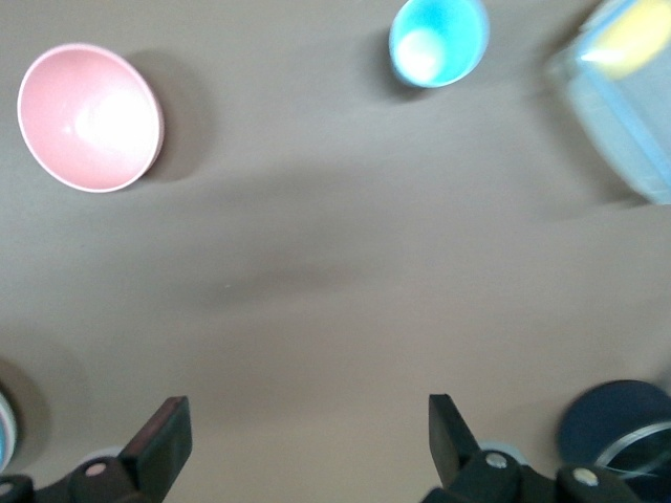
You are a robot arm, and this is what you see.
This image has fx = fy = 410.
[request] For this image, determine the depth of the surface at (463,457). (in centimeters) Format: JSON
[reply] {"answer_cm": 11.2}
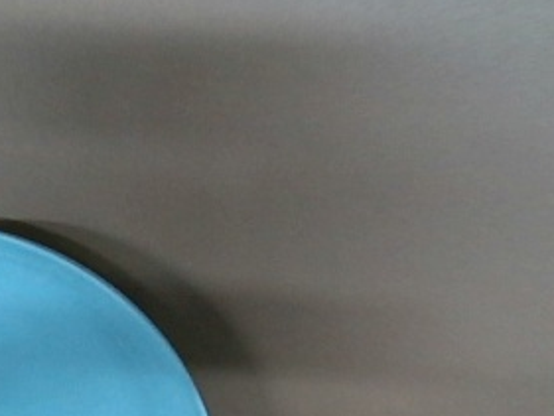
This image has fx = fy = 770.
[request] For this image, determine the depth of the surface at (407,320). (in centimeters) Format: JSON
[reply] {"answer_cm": 28.5}
